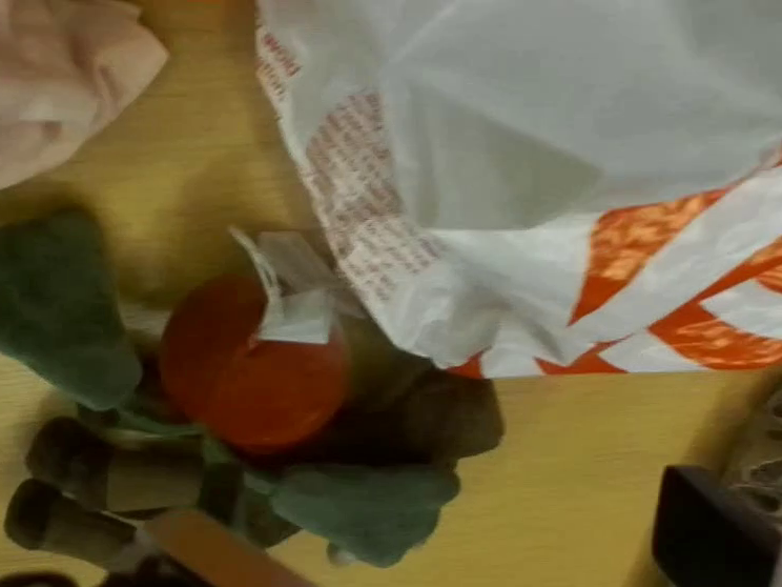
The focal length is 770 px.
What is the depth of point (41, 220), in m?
0.29
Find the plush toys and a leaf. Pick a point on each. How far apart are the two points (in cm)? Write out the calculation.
Plush toys: pixel (253, 400), depth ~ 28.5 cm
Leaf: pixel (47, 305), depth ~ 28.0 cm
Difference in the image plane ~ 8.2 cm
Depth difference = 28.5 - 28.0 = 0.5 cm
Straight-line distance = sqrt(difference in the image plane**2 + depth difference**2) = sqrt(8.2**2 + 0.5**2) = 8.2 cm
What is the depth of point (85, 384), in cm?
28.1
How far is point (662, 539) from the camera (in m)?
0.16
